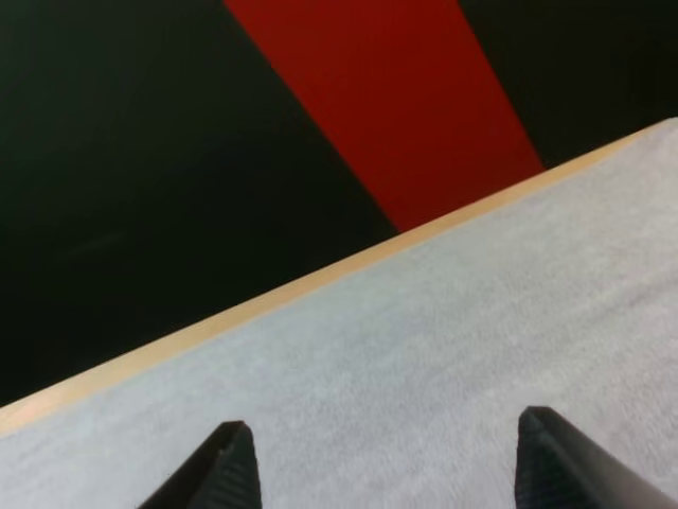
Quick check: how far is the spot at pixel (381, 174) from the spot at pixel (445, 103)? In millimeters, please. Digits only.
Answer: 159
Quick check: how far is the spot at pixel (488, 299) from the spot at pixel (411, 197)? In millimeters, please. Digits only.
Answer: 524
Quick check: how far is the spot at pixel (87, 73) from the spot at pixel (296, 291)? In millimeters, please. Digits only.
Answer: 430
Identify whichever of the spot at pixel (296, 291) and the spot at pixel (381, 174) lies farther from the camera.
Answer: spot at pixel (381, 174)
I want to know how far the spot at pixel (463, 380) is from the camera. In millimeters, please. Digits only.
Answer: 587
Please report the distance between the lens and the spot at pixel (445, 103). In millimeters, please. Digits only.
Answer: 1094
